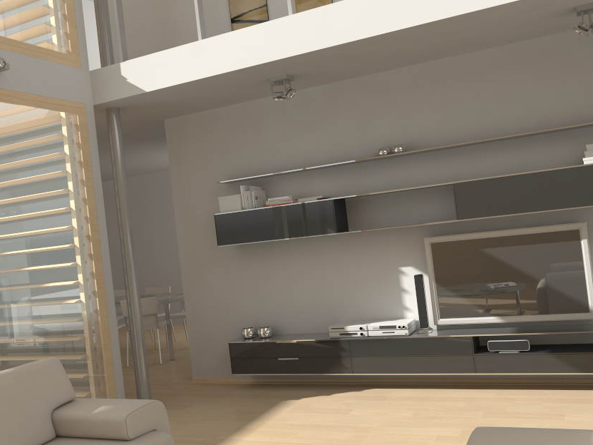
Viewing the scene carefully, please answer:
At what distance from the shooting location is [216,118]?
6186 mm

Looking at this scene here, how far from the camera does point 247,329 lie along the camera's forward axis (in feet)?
19.5

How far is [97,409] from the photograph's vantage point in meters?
3.47

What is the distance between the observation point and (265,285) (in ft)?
19.8

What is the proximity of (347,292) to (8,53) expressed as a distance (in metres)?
3.39

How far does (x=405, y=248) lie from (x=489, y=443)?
3.17 m

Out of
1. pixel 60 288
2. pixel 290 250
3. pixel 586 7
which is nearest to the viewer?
pixel 586 7

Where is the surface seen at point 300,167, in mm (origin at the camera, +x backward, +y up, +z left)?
(-5841, 511, -35)

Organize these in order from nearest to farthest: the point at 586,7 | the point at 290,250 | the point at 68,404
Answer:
the point at 68,404 < the point at 586,7 < the point at 290,250

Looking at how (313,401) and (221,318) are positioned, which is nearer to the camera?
(313,401)

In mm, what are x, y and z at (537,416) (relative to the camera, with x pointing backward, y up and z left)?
(-4328, -1304, -1619)

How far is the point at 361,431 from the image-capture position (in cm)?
439

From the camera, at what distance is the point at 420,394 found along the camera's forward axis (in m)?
5.12

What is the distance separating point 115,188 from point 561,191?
3671 mm

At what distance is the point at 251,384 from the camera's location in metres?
6.06

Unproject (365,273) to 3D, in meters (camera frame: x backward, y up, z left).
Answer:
(-5.63, -0.45, -0.61)

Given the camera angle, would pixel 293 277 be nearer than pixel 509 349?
No

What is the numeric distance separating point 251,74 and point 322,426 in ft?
8.99

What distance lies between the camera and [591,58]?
483 cm

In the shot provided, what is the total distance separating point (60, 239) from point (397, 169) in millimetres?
2844

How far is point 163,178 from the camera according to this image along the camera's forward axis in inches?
435

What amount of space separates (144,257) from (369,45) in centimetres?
769

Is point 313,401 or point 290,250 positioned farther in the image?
point 290,250
